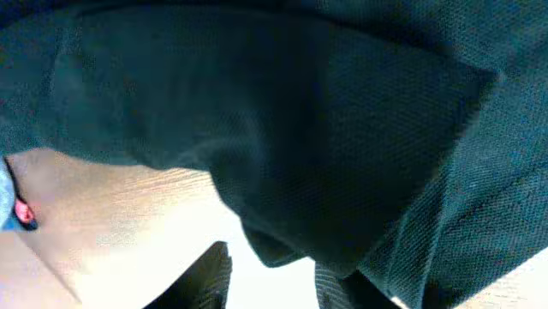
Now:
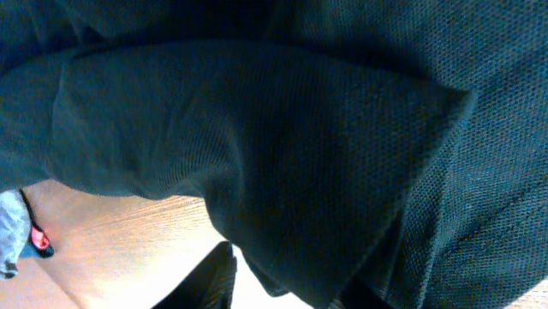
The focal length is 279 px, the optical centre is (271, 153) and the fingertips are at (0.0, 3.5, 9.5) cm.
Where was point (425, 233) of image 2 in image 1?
[431, 209]
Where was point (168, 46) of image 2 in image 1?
[181, 7]
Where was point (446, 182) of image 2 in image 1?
[454, 160]
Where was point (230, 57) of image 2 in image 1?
[248, 25]
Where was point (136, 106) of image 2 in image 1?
[144, 69]
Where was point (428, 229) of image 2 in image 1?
[434, 205]
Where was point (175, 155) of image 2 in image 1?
[187, 124]
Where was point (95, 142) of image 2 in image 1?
[97, 107]
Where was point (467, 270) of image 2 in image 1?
[465, 246]
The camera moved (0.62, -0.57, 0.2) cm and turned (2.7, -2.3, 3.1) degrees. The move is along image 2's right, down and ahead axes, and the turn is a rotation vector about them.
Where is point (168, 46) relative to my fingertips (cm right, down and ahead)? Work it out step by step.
Same point in image 1: (181, 7)
Lens distortion: small
With the camera's turn undone = (181, 7) rotated by (-2.7, 2.3, -3.1) degrees = (188, 30)
Shift in x = 188 - 168 = 20 px
Pixels from centre = 188 - 271 = -83 px
Depth = (focal length * move right - pixels from centre * move ahead) / shift = (279 * 0.62 - (-83) * 0.2) / 20 = (172.98 - (-16.6)) / 20 = 189.58 / 20 = 9.5 cm
Right of the camera = (x - centre x) * depth / focal length = (168 - 271) * 9.5 / 279 = -3.5 cm
Down from the camera = (y - centre y) * depth / focal length = (46 - 153) * 9.5 / 279 = -3.6 cm
From the fingertips = (right, down, depth) - fingertips = (-3.5, -3.6, 9.5) - (0.0, 3.5, 9.5) = (-3.5, -7.1, 0.0) cm
Between the fingers? no
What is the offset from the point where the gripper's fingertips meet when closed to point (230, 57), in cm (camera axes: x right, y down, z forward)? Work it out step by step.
Same point in image 1: (248, 25)
Lens distortion: small
With the camera's turn undone = (248, 25) rotated by (-2.7, 2.3, -3.1) degrees = (253, 42)
Shift in x = 253 - 230 = 23 px
Pixels from centre = 253 - 271 = -18 px
Depth = (focal length * move right - pixels from centre * move ahead) / shift = (279 * 0.62 - (-18) * 0.2) / 23 = (172.98 - (-3.6)) / 23 = 176.58 / 23 = 7.7 cm
Right of the camera = (x - centre x) * depth / focal length = (230 - 271) * 7.7 / 279 = -1.1 cm
Down from the camera = (y - centre y) * depth / focal length = (57 - 153) * 7.7 / 279 = -2.6 cm
From the fingertips = (right, down, depth) - fingertips = (-1.1, -2.6, 7.7) - (0.0, 3.5, 9.5) = (-1.1, -6.1, -1.8) cm
Between the fingers? no
